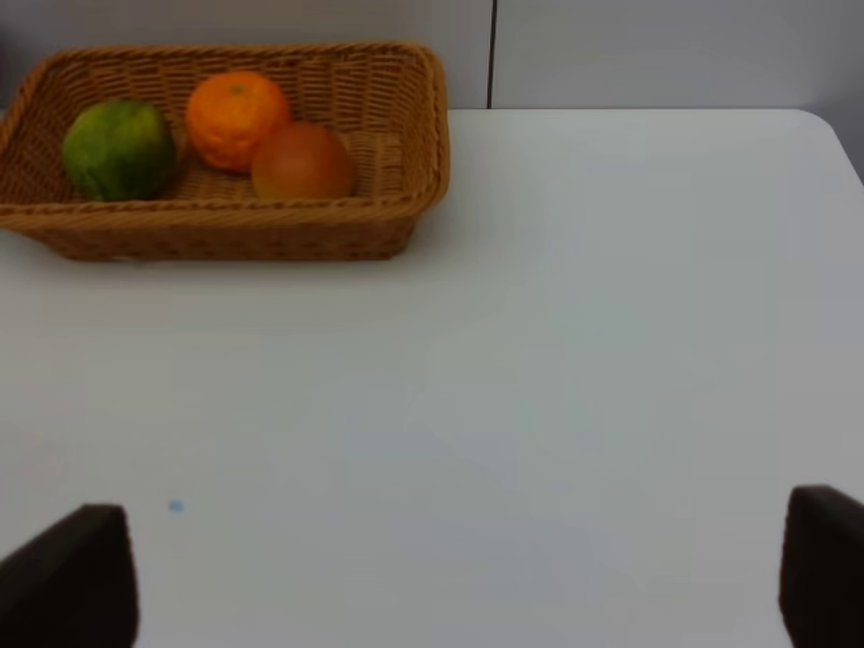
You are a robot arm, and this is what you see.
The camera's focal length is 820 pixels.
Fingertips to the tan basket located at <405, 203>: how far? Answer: Approx. 37.5 cm.
